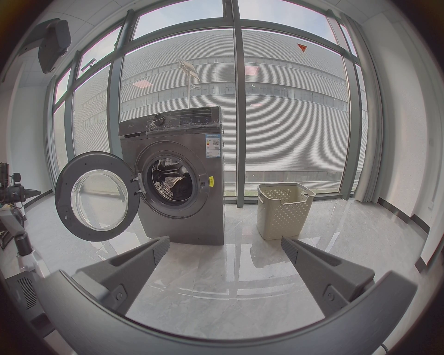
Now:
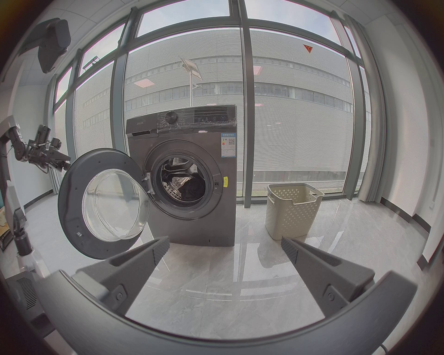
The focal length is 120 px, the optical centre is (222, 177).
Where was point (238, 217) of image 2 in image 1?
[230, 216]
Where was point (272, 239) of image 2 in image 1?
[263, 239]
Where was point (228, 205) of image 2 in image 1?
[215, 205]
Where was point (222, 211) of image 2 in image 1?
[209, 210]
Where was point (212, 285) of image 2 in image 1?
[199, 282]
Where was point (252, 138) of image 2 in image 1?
[245, 139]
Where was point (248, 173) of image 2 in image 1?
[240, 173]
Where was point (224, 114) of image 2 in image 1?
[208, 115]
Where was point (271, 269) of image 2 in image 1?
[262, 269]
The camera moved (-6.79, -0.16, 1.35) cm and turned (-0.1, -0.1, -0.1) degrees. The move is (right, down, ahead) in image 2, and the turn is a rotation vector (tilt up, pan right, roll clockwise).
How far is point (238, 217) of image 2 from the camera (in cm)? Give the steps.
Same point in image 1: (230, 216)
Lens distortion: small
Corrected for the turn = (230, 216) rotated by (0.1, 0.1, 0.1) degrees = (230, 216)
Shift in x = 230 - 238 = -8 px, too small to triangulate
Estimated depth ~ 104.9 cm
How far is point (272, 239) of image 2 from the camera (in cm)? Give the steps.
Same point in image 1: (263, 239)
Lens distortion: too large to triangulate
Estimated depth ~ 77.2 cm
